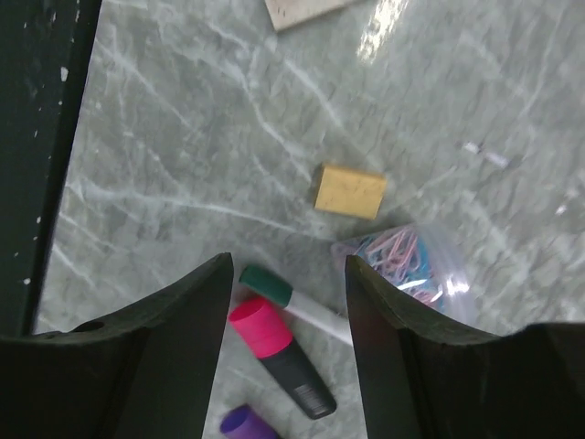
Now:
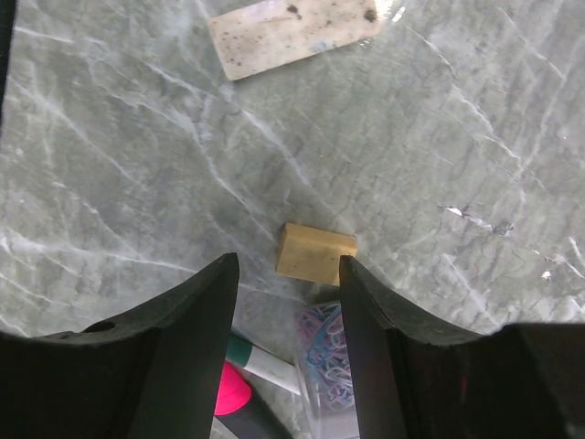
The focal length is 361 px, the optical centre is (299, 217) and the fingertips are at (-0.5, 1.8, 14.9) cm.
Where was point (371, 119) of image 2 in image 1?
[393, 64]
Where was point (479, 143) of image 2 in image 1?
[488, 82]
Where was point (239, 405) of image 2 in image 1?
[280, 348]
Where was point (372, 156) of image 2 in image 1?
[395, 98]
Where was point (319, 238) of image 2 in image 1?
[352, 173]
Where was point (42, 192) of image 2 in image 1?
[114, 142]
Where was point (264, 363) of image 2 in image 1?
[304, 304]
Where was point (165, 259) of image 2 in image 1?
[216, 202]
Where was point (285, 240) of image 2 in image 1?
[323, 174]
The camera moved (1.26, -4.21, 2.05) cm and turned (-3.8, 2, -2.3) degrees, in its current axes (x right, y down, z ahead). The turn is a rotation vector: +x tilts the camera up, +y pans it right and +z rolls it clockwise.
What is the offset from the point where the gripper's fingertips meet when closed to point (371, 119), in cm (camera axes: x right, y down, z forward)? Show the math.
In image 1: (393, 64)
Lens distortion: small
Without the rotation = (393, 64) rotated by (3.8, -2, 2.3) degrees = (389, 40)
Parallax in y = 40 - 119 = -79 px
Pixels from centre = 40 - 217 = -177 px
Depth = (focal length * move down - pixels from centre * move ahead) / parallax = (361 * (-4.21) - (-177) * 2.05) / (-79) = (-1519.81 - (-362.85)) / (-79) = -1156.96 / (-79) = 14.6 cm
Right of the camera = (x - centre x) * depth / focal length = (371 - 299) * 14.6 / 361 = 2.9 cm
Down from the camera = (y - centre y) * depth / focal length = (119 - 217) * 14.6 / 361 = -4.0 cm
Offset = (right, down, depth) - fingertips = (2.9, -4.0, 14.6) - (-0.5, 1.8, 14.9) = (3.4, -5.8, -0.3) cm
If I closed now, would that point be between the fingertips? no
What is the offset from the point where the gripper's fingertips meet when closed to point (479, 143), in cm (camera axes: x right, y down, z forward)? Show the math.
In image 1: (488, 82)
Lens distortion: small
Without the rotation = (488, 82) rotated by (3.8, -2, 2.3) degrees = (483, 64)
Parallax in y = 64 - 143 = -79 px
Pixels from centre = 64 - 217 = -153 px
Depth = (focal length * move down - pixels from centre * move ahead) / parallax = (361 * (-4.21) - (-153) * 2.05) / (-79) = (-1519.81 - (-313.65)) / (-79) = -1206.16 / (-79) = 15.3 cm
Right of the camera = (x - centre x) * depth / focal length = (479 - 299) * 15.3 / 361 = 7.6 cm
Down from the camera = (y - centre y) * depth / focal length = (143 - 217) * 15.3 / 361 = -3.1 cm
Offset = (right, down, depth) - fingertips = (7.6, -3.1, 15.3) - (-0.5, 1.8, 14.9) = (8.1, -4.9, 0.4) cm
If I closed now, would that point be between the fingertips? no
